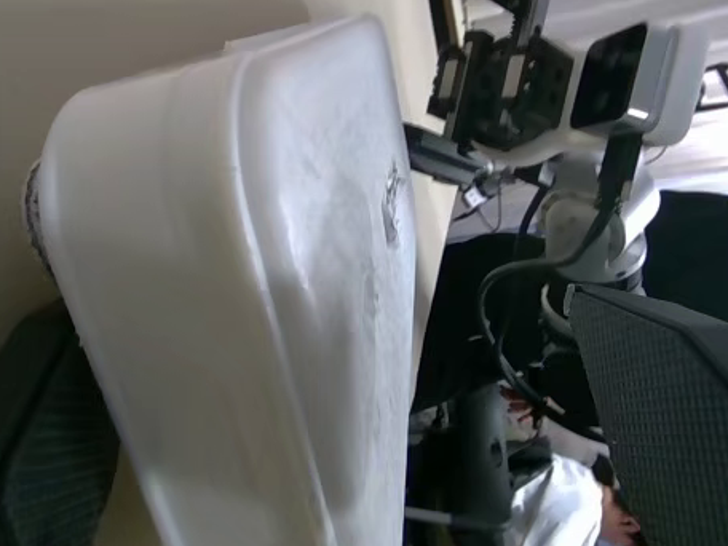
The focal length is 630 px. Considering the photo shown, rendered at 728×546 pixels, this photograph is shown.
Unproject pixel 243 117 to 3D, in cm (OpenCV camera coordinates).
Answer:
(-1.2, -1.5, 6.1)

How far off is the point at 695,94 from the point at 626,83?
0.030m

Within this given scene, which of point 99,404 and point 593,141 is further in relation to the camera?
point 593,141

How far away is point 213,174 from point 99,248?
14mm

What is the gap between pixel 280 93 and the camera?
6.8cm

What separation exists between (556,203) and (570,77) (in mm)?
123

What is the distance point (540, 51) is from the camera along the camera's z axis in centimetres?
28.0

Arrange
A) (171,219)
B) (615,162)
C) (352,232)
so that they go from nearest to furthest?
1. (171,219)
2. (352,232)
3. (615,162)

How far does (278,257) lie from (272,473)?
0.024 m

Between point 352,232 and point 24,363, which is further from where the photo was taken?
point 352,232

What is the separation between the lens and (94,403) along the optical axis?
76 millimetres

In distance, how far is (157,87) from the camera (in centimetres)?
6.4

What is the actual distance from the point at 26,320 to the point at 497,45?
27.1 cm

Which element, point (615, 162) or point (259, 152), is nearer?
point (259, 152)

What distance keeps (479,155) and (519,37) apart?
0.183 feet

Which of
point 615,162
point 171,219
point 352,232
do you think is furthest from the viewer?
point 615,162

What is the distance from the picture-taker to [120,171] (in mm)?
59

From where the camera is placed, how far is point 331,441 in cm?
7.0

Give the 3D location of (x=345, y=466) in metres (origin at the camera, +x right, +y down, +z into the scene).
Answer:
(-0.002, 0.022, 0.073)

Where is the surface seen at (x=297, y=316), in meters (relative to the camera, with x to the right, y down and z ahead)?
(-0.007, 0.005, 0.065)

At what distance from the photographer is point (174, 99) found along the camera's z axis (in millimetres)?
61

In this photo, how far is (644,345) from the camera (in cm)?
8.4

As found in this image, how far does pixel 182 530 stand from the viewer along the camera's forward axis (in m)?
0.072
